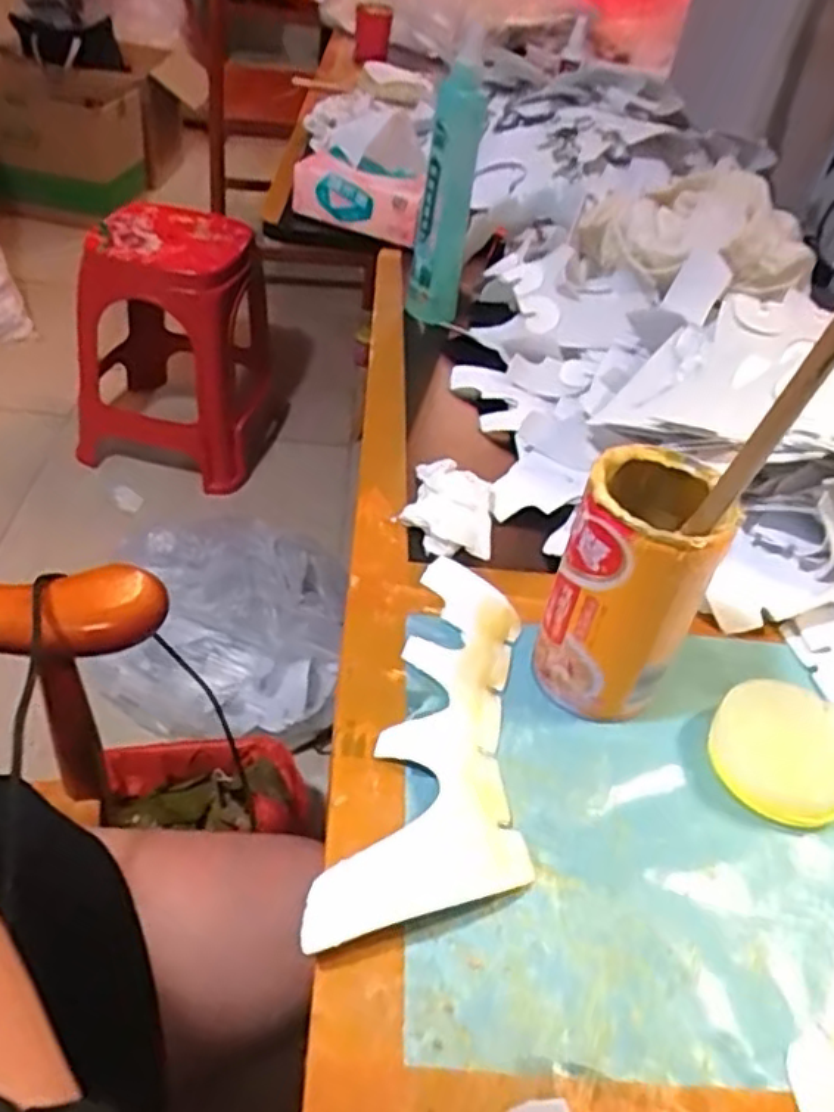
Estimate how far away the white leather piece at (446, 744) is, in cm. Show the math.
Edge pixels: (446, 557), (305, 954)
True span ≈ 19.4 cm
Apparent span = √((446 - 305)² + (954 - 557)²) = 421 px
Focal length ≈ 840 px
Depth = focal length · true span / apparent span = 840 · 19.4 / 421 = 38.7 cm
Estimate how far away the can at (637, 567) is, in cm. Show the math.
Edge pixels: (681, 457), (577, 716)
True span ≈ 12.9 cm
Apparent span = √((681 - 577)² + (716 - 457)²) = 279 px
Depth = focal length · true span / apparent span = 840 · 12.9 / 279 = 38.8 cm
